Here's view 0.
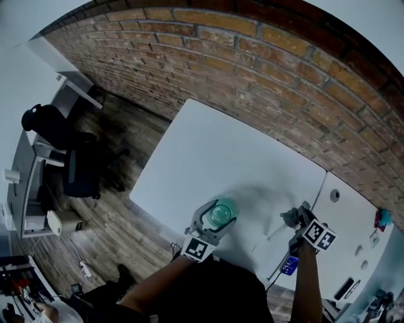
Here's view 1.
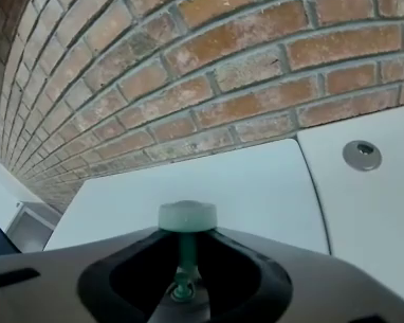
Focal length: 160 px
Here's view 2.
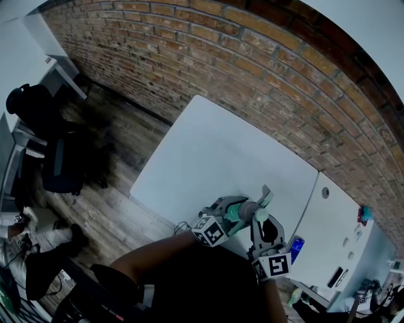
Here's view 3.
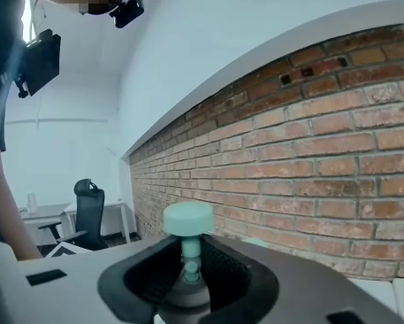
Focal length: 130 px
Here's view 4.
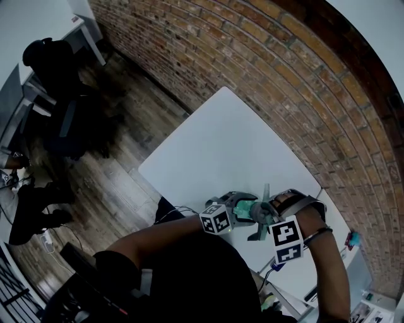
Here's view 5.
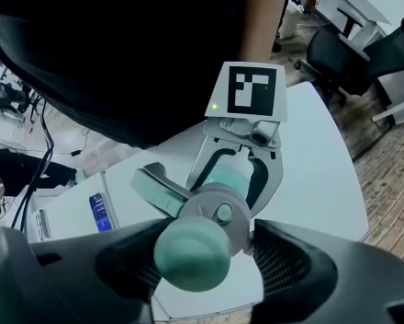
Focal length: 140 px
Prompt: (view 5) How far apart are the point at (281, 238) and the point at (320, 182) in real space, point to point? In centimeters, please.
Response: 42.1 cm.

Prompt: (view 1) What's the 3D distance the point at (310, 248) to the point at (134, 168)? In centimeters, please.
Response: 47.9 cm.

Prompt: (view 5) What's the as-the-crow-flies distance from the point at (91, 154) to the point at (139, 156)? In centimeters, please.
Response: 146.8 cm.

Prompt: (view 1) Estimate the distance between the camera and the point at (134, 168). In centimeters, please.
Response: 48.4 cm.

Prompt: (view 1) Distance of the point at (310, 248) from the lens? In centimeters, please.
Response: 17.4 cm.

